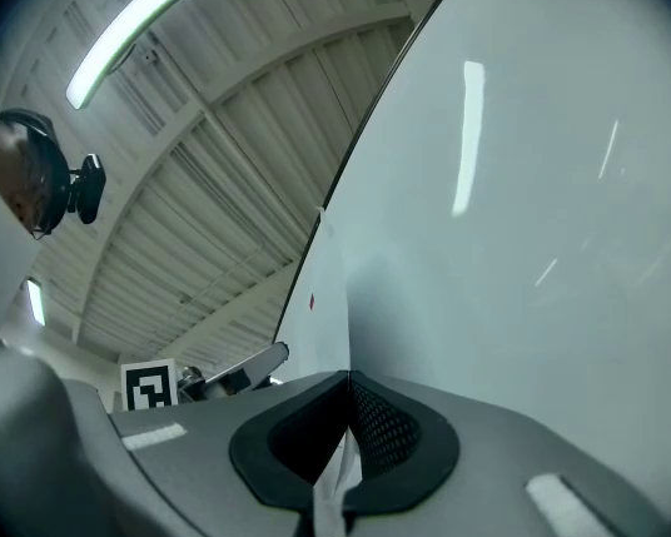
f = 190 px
Operator: depth from camera for point (466, 281)
(in inches) Format: JSON
Robot: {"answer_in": 3.8}
Operator: depth from camera for point (432, 257)
(in inches) Format: JSON
Robot: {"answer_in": 4.8}
Operator: depth from camera for point (289, 367)
(in inches) Format: JSON
Robot: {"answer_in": 16.1}
